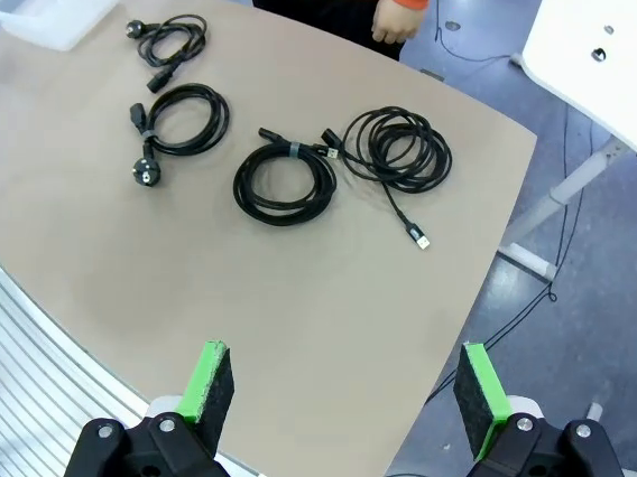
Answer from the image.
Let me know whether the tub at <51, 15> is farther from the camera than 0.9 m. Answer yes or no.
No.

So how far away from us is the spot at pixel <56, 206> in this picture?
0.524 m.

Check which of the spot at pixel <284, 427> and the spot at pixel <267, 120> is farther from the camera.
The spot at pixel <267, 120>.

